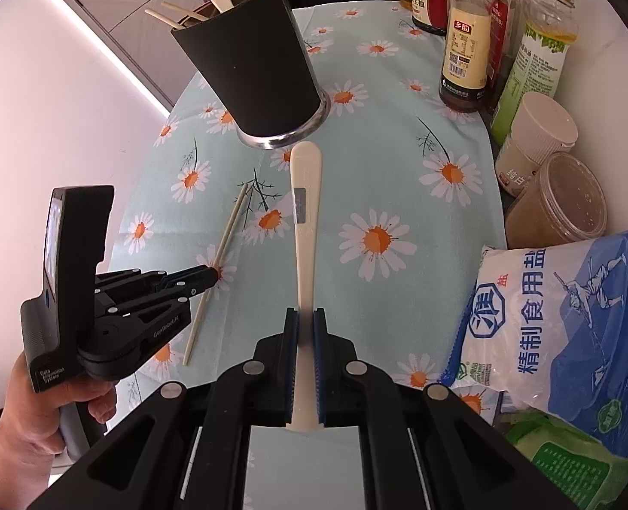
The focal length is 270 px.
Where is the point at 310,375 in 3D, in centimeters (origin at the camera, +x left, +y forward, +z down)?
(0.1, 11.9, 5.9)

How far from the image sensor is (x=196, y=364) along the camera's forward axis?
0.219 meters

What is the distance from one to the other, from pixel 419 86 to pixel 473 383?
313 millimetres

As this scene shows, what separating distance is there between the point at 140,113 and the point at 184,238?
1564 mm

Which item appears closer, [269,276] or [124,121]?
[269,276]

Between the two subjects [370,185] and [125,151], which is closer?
[370,185]

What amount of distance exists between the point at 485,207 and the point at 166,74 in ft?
5.391

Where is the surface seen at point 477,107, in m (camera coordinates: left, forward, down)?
(-0.181, 0.214, -0.160)

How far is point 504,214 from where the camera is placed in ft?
0.615

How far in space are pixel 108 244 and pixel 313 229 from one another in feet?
5.246

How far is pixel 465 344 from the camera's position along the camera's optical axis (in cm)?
16.0

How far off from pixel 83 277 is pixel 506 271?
9.55 inches

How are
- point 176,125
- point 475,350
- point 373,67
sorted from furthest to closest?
point 176,125 → point 373,67 → point 475,350

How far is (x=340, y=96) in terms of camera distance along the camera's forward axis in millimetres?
273

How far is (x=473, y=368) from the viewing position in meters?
0.148

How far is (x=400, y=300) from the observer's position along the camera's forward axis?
194 mm

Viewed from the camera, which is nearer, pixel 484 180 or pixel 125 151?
pixel 484 180

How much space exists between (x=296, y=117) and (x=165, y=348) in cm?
27.8

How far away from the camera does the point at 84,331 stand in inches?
3.77

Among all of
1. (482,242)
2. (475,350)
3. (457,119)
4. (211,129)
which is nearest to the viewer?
(475,350)

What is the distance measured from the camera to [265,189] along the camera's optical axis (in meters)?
0.256

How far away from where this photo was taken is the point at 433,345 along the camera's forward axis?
17.7 cm

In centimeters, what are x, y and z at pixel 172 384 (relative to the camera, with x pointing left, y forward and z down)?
(4.3, 6.5, 4.0)
